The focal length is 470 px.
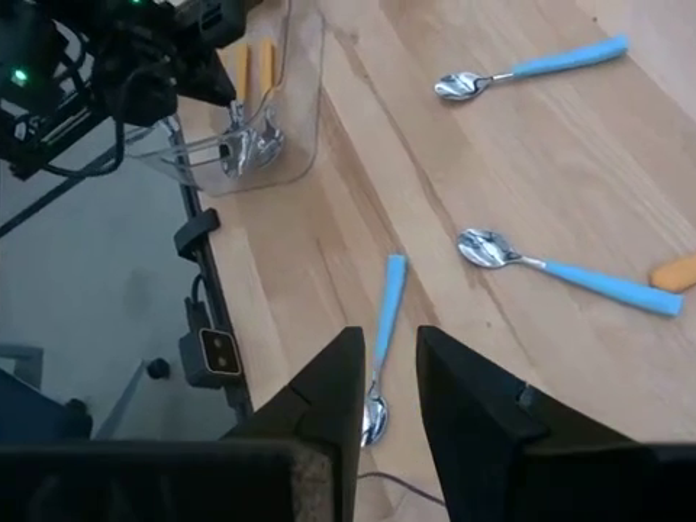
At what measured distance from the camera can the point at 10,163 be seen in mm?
673

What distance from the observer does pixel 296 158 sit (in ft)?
1.619

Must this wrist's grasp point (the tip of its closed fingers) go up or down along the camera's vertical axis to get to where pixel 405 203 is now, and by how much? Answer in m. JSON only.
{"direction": "up", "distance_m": 0.071}

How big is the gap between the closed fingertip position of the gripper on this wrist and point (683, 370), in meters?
0.287

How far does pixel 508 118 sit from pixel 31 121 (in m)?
0.667

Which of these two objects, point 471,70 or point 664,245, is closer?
point 664,245

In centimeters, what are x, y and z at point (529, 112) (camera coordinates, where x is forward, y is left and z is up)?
(40.1, -15.5, 12.7)

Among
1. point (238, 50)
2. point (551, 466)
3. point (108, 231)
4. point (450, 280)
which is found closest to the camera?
point (551, 466)

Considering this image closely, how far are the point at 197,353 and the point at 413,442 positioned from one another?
0.194 m

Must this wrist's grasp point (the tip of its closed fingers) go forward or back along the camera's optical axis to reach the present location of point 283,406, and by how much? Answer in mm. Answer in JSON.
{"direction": "back", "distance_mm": 43}

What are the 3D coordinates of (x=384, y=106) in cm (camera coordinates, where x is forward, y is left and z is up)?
(46.8, -3.7, 15.4)

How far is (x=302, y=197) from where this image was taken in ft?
1.559

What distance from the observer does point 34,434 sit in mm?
992

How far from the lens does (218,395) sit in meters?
1.422

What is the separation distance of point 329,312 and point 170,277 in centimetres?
138.8

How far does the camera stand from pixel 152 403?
4.981 feet

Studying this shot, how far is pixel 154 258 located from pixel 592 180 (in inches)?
64.70

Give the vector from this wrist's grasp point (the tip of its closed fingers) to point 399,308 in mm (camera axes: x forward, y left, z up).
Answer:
(286, -34, -20)

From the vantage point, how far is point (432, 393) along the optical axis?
91 mm

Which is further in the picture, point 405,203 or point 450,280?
point 405,203

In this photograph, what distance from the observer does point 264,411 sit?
6.6 cm

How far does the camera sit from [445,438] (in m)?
0.085

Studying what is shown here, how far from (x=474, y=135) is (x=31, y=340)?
209.5 centimetres

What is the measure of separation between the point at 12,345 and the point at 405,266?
3.877 feet

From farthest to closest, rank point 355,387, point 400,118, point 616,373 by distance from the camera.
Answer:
point 400,118
point 616,373
point 355,387

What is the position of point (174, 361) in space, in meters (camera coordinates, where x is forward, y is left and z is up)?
(1.532, 0.573, -0.333)

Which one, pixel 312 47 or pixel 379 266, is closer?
pixel 379 266
